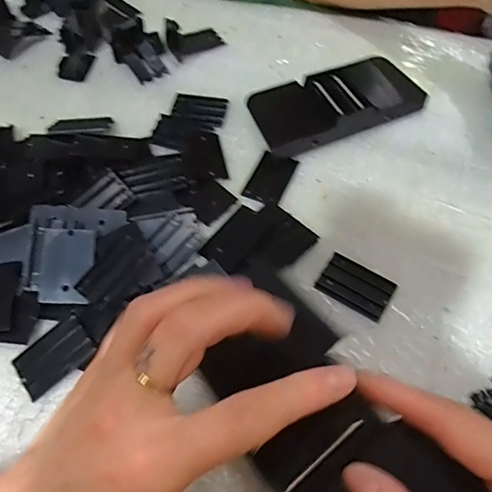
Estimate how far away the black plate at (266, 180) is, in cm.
40.7
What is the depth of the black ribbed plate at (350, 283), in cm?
35.6
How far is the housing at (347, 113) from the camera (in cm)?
43.9
